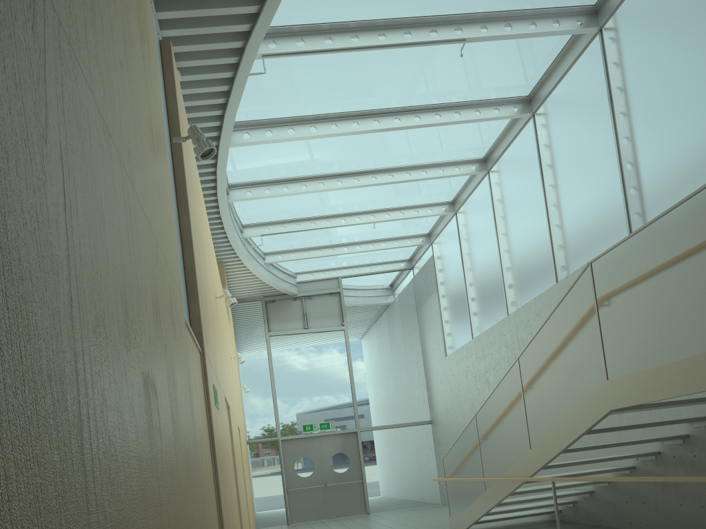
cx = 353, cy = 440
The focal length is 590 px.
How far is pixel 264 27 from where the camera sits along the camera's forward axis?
5.37m

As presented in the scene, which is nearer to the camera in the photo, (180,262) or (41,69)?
(41,69)

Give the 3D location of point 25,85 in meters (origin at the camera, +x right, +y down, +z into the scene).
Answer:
(-0.46, -0.50, 0.83)

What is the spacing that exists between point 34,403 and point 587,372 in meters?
5.05

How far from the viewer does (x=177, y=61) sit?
5.67 m

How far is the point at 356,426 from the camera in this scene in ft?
48.3

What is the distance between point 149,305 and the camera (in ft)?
5.59

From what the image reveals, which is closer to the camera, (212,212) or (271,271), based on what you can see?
(212,212)

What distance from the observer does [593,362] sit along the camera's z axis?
501 centimetres

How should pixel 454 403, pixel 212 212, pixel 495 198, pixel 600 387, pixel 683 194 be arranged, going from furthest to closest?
pixel 454 403
pixel 495 198
pixel 212 212
pixel 683 194
pixel 600 387

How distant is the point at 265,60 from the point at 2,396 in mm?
7358

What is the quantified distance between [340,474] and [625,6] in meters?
10.5

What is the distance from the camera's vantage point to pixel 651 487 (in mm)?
6802

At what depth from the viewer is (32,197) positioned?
802mm

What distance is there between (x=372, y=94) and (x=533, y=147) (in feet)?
8.53

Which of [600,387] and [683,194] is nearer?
[600,387]

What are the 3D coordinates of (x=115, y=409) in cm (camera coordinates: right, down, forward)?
(-46, -6, 114)

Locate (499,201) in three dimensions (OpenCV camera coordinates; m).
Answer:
(2.48, -4.03, 9.91)

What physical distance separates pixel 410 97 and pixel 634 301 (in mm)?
5186

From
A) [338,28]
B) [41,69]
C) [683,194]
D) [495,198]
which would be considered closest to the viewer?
[41,69]

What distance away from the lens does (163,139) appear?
2.65m

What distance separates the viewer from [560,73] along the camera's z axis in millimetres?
7692

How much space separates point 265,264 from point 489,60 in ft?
21.9
